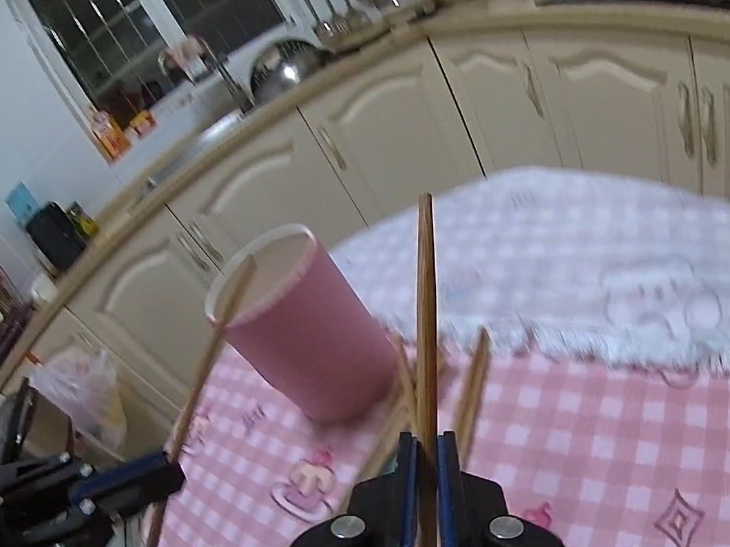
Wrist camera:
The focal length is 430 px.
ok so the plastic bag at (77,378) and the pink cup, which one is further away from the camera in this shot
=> The plastic bag.
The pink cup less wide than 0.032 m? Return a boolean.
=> False
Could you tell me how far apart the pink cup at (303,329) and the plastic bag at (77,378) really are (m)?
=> 1.123 m.
